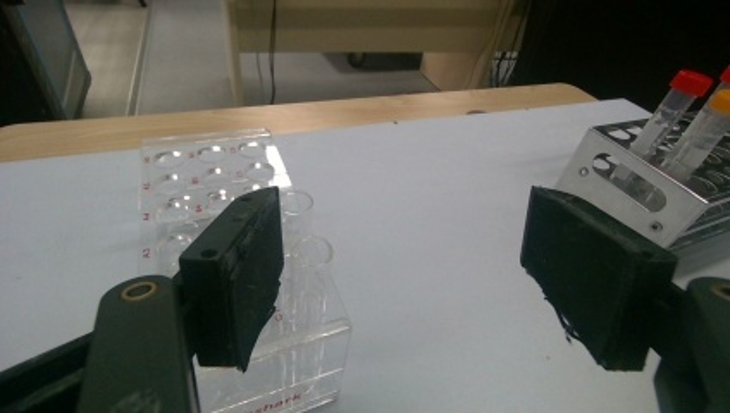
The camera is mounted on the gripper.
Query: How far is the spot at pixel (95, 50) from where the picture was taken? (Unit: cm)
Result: 203.6cm
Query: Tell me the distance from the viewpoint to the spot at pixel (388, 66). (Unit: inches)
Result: 91.3in
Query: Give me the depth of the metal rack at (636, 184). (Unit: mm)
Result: 296mm
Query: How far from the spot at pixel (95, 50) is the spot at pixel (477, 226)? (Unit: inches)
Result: 97.9in
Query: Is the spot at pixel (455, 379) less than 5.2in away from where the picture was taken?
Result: no
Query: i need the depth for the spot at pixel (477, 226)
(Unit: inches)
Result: 12.3in
